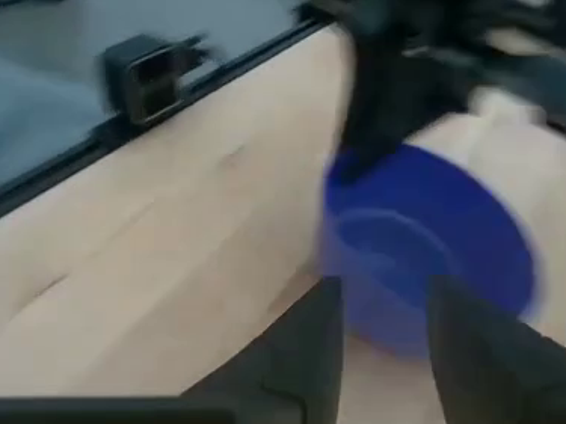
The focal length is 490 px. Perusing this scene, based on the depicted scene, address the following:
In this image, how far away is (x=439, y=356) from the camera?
9.2cm

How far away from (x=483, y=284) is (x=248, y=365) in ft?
0.664

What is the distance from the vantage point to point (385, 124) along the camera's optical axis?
0.231 m

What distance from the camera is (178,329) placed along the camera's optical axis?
24.7 centimetres

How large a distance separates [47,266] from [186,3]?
88.82 inches

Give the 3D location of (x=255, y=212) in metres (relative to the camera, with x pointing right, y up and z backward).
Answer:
(-0.015, 0.000, -0.308)

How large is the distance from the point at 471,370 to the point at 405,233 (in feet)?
0.648

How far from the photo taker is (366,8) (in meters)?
0.228

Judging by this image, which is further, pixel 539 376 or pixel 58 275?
pixel 58 275

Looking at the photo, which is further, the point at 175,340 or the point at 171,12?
the point at 171,12

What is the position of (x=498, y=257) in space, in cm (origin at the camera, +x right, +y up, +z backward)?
(11.0, -2.3, -23.9)

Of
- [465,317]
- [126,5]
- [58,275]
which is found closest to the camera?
[465,317]

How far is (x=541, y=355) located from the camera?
66mm

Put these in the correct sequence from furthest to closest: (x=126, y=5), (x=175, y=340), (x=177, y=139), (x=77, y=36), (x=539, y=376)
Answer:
(x=126, y=5) → (x=77, y=36) → (x=177, y=139) → (x=175, y=340) → (x=539, y=376)

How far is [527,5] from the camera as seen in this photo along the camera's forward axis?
0.568m

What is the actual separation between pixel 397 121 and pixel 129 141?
19.3cm

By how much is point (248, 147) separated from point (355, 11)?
0.143 meters

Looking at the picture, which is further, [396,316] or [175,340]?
[175,340]

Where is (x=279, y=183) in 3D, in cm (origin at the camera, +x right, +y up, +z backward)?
(-0.1, 1.9, -32.8)

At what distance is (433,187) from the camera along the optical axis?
10.43 inches

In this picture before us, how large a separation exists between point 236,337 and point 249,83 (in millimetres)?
234

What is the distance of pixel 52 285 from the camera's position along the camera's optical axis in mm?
259

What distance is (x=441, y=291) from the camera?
94mm
